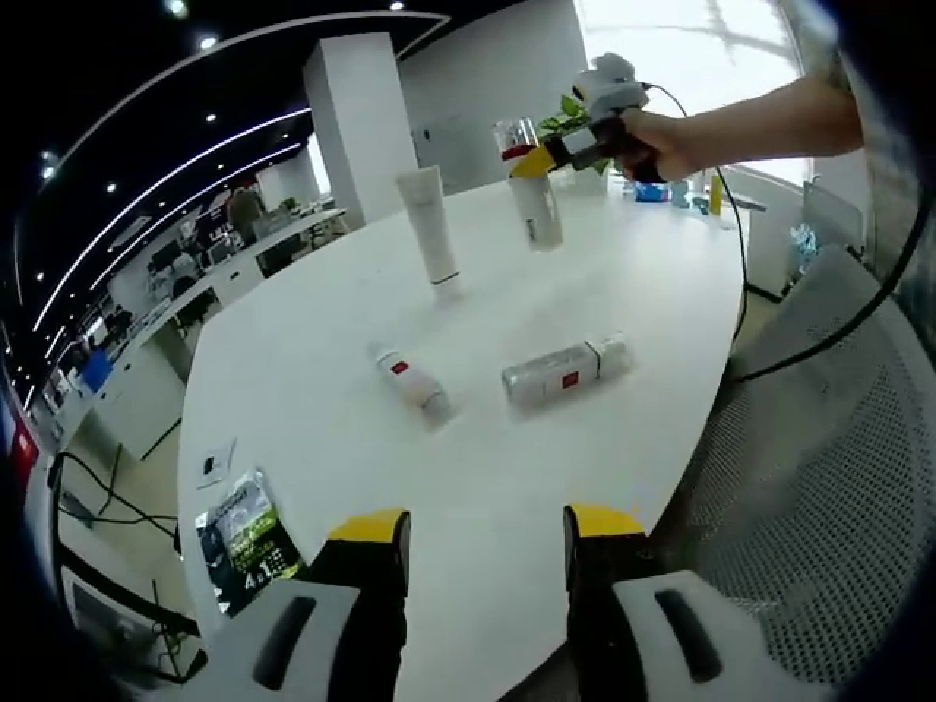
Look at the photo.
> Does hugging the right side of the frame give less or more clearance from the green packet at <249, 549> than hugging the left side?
More.
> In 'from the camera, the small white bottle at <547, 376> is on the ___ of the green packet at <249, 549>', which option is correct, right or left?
Right.
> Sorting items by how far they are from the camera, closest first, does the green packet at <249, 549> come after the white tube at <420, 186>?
No.
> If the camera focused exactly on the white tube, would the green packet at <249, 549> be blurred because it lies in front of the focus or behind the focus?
In front of the focus.
